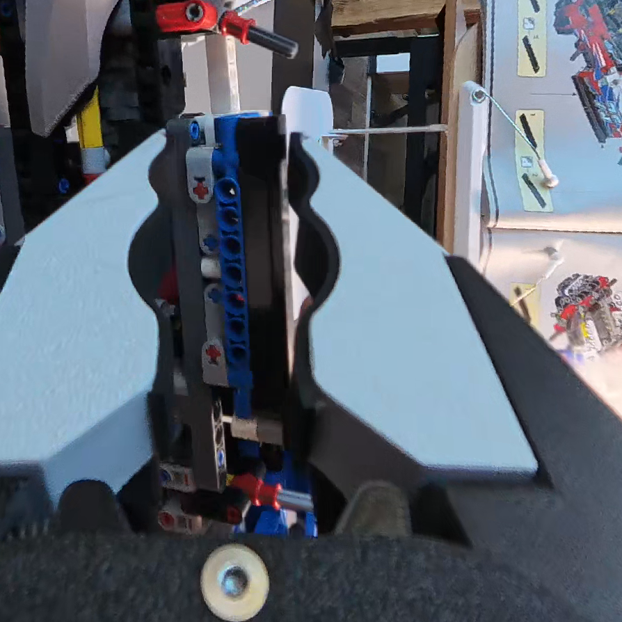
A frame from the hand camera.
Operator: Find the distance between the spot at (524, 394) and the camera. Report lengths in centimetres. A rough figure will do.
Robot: About 8 cm from the camera.
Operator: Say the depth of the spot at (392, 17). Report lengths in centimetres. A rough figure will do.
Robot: Looks like 238 cm.
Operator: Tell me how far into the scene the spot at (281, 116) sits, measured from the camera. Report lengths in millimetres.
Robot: I'd say 142 mm.
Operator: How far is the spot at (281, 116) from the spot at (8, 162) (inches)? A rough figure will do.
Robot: Straight line: 4 in.
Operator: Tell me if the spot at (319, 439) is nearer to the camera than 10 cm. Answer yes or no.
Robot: Yes.
